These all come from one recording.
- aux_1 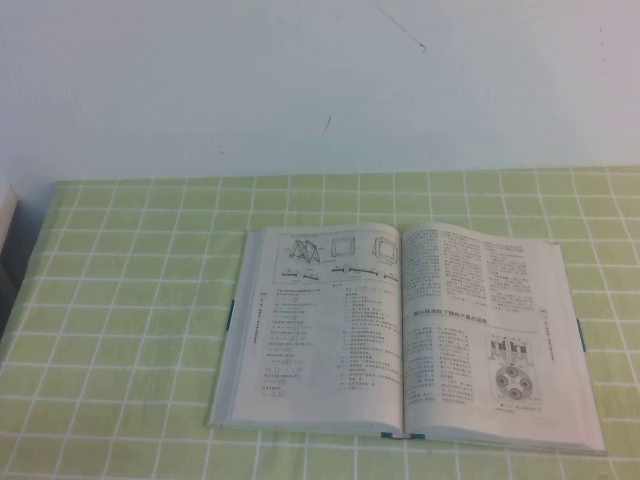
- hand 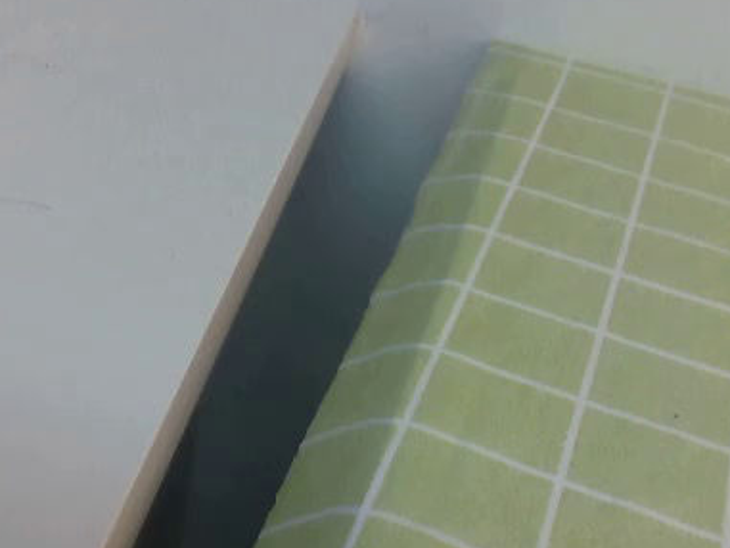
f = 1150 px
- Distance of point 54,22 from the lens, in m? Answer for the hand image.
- 0.530 meters.
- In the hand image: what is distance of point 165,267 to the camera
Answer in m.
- 0.402 meters.
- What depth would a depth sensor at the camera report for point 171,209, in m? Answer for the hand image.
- 0.430 meters.
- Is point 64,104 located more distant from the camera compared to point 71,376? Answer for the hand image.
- Yes.
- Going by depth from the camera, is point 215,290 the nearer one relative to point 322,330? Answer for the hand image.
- Yes.
